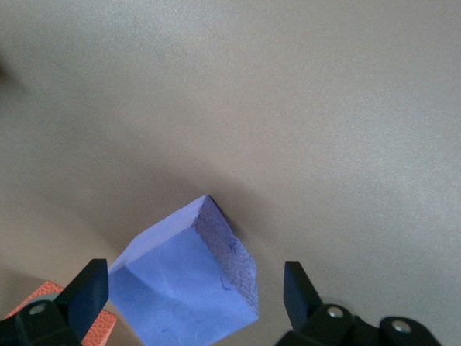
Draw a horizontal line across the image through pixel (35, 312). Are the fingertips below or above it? Above
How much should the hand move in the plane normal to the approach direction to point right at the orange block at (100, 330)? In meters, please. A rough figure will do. Left by 0.07 meters and down by 0.06 meters
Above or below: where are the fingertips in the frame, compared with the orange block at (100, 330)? Above
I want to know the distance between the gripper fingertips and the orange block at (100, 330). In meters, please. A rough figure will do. About 0.10 meters
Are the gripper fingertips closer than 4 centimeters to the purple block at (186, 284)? Yes
